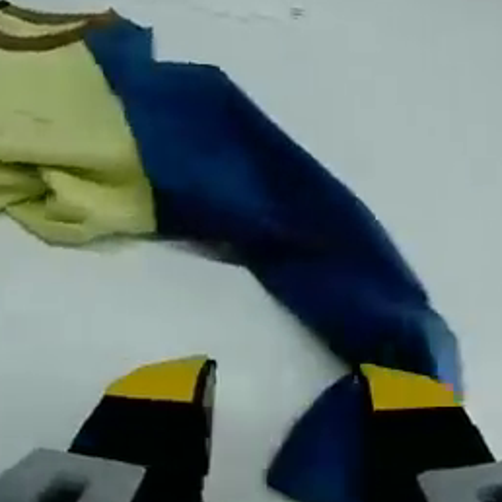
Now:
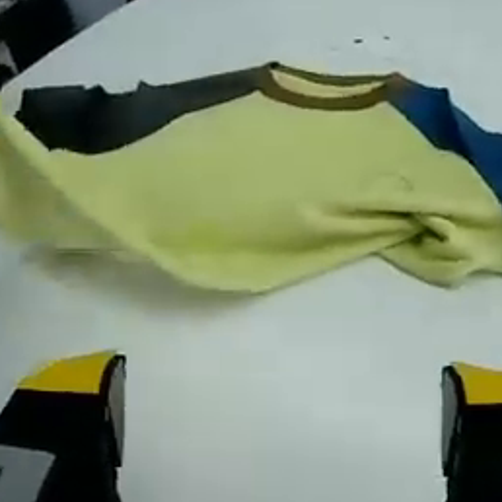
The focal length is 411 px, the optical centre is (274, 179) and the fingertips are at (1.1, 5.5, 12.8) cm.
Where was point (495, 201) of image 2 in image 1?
[136, 146]
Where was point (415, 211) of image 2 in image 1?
[37, 162]
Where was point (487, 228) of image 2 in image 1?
[120, 184]
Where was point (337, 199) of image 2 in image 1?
out of view
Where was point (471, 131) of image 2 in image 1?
[140, 66]
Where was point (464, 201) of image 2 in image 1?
[97, 146]
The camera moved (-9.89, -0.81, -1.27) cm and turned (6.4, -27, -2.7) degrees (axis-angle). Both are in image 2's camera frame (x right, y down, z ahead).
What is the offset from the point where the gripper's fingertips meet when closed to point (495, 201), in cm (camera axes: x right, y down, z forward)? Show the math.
In image 1: (136, 146)
Lens distortion: too large to triangulate
Depth: about 21.1 cm
Right of the camera: about 12.6 cm
Down from the camera: about 1.3 cm
Offset = (right, down, depth) - fingertips = (12.6, 1.3, 21.1) - (1.1, 5.5, 12.8) = (11.5, -4.2, 8.3) cm
Would closing now pinch that exact spot? no
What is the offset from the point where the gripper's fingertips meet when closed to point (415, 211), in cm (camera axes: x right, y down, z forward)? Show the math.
In image 1: (37, 162)
Lens distortion: too large to triangulate
Depth: about 21.8 cm
Right of the camera: about 7.8 cm
Down from the camera: about 1.8 cm
Offset = (right, down, depth) - fingertips = (7.8, 1.8, 21.8) - (1.1, 5.5, 12.8) = (6.7, -3.7, 9.0) cm
Would closing now pinch that exact spot? no
